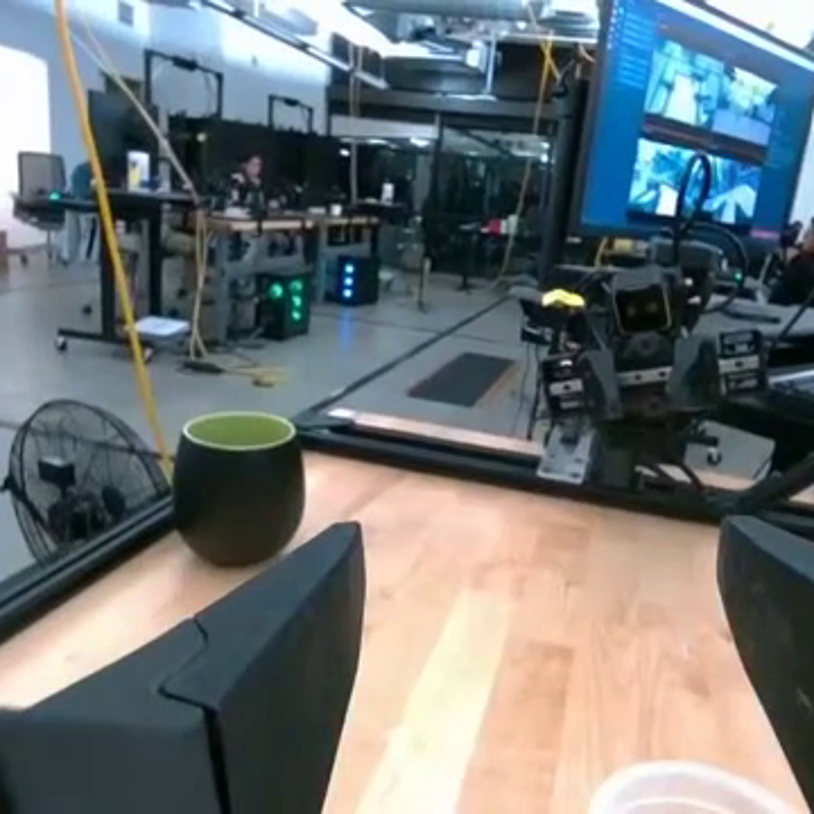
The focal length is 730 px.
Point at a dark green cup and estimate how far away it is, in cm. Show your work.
Location: (240, 487)
Edge pixels: (239, 412), (239, 566)
Size in the image = 566 - 412 = 154 px
True size: about 12.3 cm
Distance = focal length * true size / size in the image = 730 * 12.3 / 154 = 58.3 cm
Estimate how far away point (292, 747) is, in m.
0.08
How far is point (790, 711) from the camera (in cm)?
8.7
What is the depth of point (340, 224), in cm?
552.3
